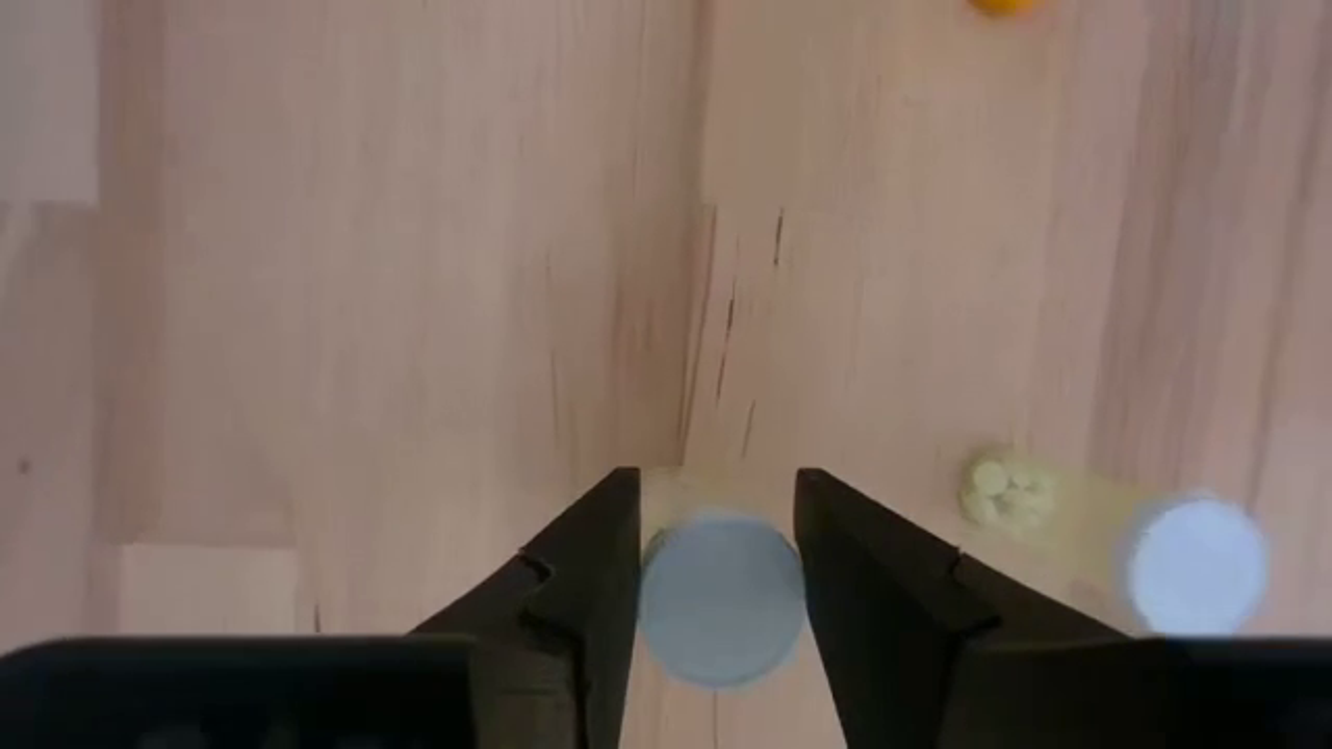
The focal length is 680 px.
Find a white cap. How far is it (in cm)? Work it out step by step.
Position in the image: (1195, 554)
Edges: (1122, 563), (1266, 563)
Span in the image = 1266 - 1122 = 144 px
Actual span: about 2.4 cm
Distance from the camera = focal length * actual span / span in the image = 680 * 2.4 / 144 = 11.3 cm
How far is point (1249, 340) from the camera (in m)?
0.180
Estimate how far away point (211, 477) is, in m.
0.156
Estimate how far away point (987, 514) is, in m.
0.172
